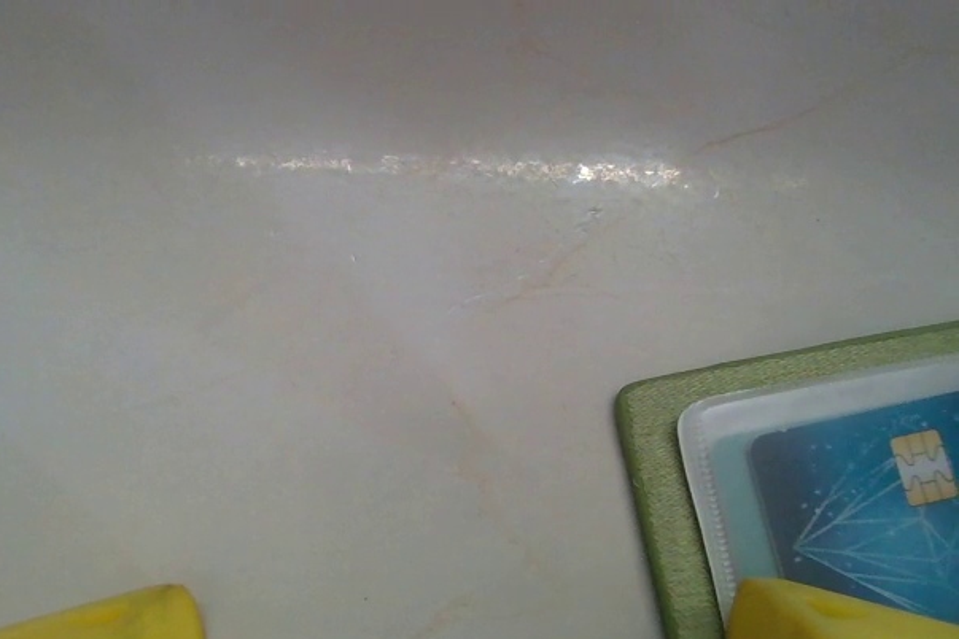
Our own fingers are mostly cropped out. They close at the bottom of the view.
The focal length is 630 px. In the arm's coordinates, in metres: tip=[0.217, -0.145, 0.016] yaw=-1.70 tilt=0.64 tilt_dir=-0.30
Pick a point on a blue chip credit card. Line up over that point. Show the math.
Blue chip credit card: at (858, 493)
Spot straight below the gripper: (457, 607)
Offset right in the picture: about 0.062 m
Offset up in the picture: about 0.017 m
Picture right, in the arm's axes = (cos(yaw), sin(yaw)) = (cos(-1.70), sin(-1.70)) = (-0.129, -0.992)
Picture up, in the arm's axes = (-sin(yaw), cos(yaw)) = (0.992, -0.129)
Move = offset right * picture right + offset up * picture up = 0.062 * (-0.129, -0.992) + 0.017 * (0.992, -0.129) = (0.009, -0.064) m
Goal = tip + move = (0.217, -0.145) + (0.009, -0.064) = (0.226, -0.209) m
Length of the move = sqrt(0.009^2 + (-0.064)^2) = 0.065 m
Lined up before the move (within 0.02 m)? 0.065 >= 0.02, so no
